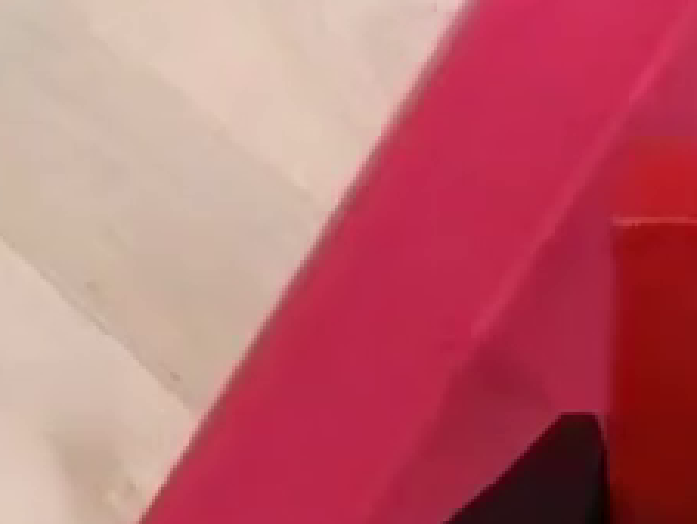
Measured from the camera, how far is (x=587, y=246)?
16.0cm

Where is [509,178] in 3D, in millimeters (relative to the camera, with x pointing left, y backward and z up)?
(-25, -154, 13)

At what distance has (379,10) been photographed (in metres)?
0.177

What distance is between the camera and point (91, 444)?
21.0cm

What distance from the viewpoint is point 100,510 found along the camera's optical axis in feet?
0.689

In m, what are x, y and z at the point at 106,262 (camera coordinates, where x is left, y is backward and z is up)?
(0.044, -0.205, 0.000)

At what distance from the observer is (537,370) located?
16.4cm

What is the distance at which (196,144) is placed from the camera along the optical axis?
0.195m

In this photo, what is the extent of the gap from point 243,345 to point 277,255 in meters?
0.018

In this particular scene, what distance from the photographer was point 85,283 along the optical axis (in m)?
0.208

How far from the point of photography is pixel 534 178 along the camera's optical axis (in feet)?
0.512

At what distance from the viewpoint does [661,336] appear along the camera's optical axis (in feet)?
0.249

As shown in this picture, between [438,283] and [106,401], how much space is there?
0.262ft

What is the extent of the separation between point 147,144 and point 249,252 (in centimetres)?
2.9

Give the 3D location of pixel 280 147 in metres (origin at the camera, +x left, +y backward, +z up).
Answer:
(0.011, -0.187, 0.020)
